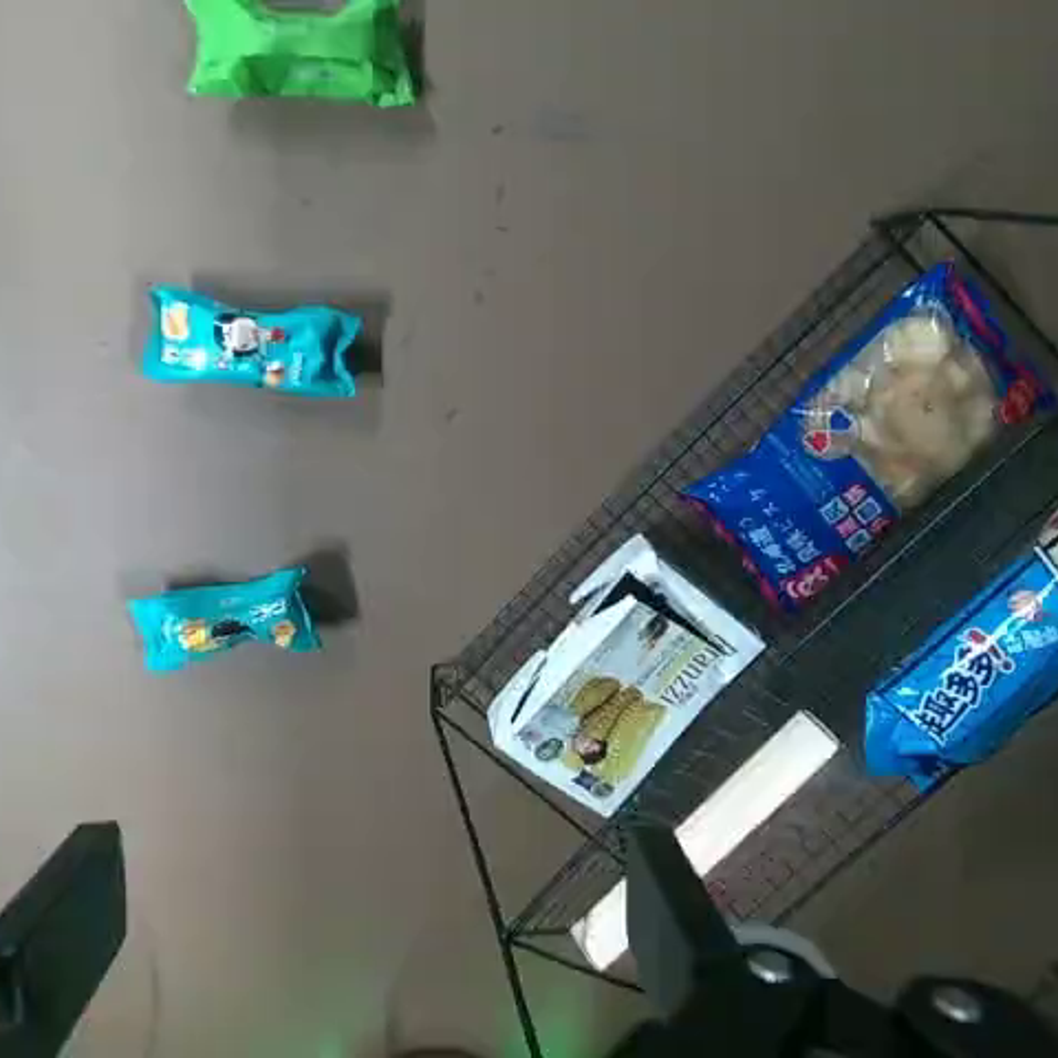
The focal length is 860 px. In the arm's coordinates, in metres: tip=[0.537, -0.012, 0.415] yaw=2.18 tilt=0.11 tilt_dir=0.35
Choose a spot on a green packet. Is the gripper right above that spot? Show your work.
Green packet: pixel (344, 54)
Where the gripper would land: (434, 477)
Offset right in the image: about -0.045 m
Offset up in the image: about 0.241 m
Image right, in the arm's axes = (cos(yaw), sin(yaw)) = (cos(2.18), sin(2.18)) = (-0.572, 0.820)
Image up, in the arm's axes = (-sin(yaw), cos(yaw)) = (-0.820, -0.572)
Move = offset right * image right + offset up * image up = -0.045 * (-0.572, 0.820) + 0.241 * (-0.820, -0.572) = (-0.172, -0.175) m
Target = tip + move = (0.537, -0.012) + (-0.172, -0.175) = (0.365, -0.187) m
Length of the move = sqrt((-0.172)^2 + (-0.175)^2) = 0.245 m
Lined up (within 0.02 m)? 0.245 >= 0.02, so no
